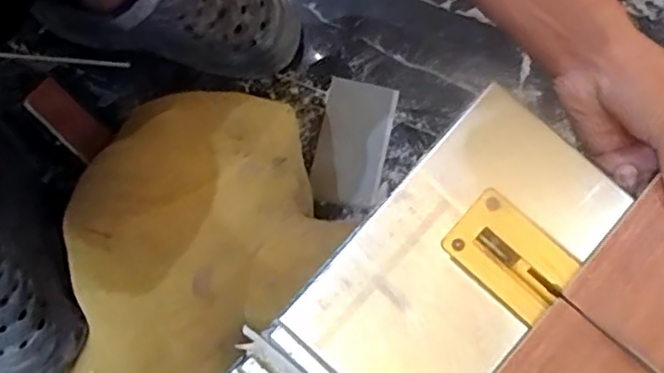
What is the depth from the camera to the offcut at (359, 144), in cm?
68.1
